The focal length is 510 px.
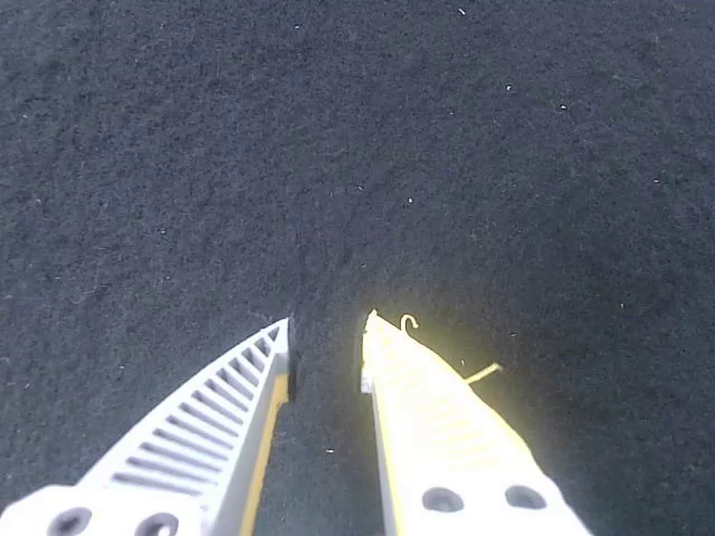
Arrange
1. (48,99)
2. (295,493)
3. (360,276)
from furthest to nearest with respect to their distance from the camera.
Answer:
(48,99) → (360,276) → (295,493)

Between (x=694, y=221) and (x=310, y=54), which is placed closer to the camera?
(x=694, y=221)

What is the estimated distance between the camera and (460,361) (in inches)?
6.54

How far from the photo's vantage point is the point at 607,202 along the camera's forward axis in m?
0.190

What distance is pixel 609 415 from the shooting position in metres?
0.160

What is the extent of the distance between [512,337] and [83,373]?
140mm

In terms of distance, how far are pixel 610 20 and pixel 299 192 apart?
0.534ft

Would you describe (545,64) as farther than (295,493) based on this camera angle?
Yes

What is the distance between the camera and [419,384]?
10.7 centimetres

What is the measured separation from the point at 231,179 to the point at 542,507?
0.501ft

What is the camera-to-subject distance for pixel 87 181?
0.191 metres

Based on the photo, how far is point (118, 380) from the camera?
162 millimetres

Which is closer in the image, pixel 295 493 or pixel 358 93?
pixel 295 493

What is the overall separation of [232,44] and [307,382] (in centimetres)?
14.9

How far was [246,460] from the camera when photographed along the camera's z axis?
91mm

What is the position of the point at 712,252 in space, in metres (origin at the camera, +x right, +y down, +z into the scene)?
(0.132, -0.003, 0.182)

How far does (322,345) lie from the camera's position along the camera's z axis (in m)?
0.168

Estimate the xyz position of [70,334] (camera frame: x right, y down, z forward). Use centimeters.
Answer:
(-9.0, 2.4, 16.8)

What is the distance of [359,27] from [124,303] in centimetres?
15.2

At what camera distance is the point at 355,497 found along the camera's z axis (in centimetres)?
15.0

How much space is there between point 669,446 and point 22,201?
0.234 meters

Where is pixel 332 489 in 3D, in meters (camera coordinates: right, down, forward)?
(-0.004, 0.068, 0.151)

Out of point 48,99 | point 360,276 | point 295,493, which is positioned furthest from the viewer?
point 48,99
